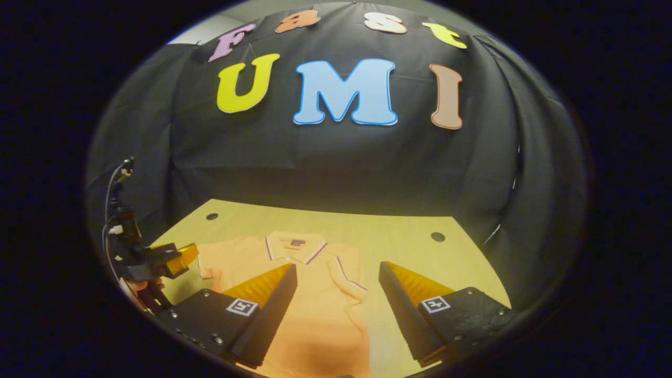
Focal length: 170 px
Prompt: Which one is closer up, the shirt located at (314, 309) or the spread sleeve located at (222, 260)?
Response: shirt

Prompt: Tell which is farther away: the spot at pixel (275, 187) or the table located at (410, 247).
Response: spot at pixel (275, 187)

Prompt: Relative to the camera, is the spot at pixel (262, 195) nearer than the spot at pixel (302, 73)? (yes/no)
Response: no

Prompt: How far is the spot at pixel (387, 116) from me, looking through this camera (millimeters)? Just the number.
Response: 474

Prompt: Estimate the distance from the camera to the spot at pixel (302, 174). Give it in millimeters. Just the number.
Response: 591

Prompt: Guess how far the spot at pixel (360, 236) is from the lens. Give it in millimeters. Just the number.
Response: 491

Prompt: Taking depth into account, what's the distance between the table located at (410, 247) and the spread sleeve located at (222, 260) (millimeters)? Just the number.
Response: 530

